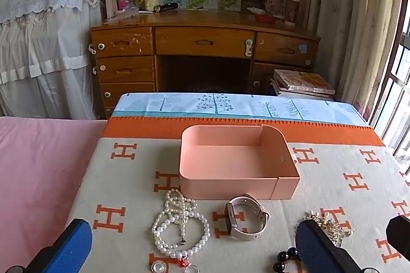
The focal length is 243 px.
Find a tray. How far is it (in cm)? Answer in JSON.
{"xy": [238, 187], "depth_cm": 34.2}
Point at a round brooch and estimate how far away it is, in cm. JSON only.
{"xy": [159, 267], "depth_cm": 27.7}
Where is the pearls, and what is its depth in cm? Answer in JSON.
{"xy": [180, 227], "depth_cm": 32.7}
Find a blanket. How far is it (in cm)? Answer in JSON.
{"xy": [369, 162], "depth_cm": 42.0}
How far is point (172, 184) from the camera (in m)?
0.39
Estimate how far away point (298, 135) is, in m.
0.48
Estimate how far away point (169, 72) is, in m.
1.41
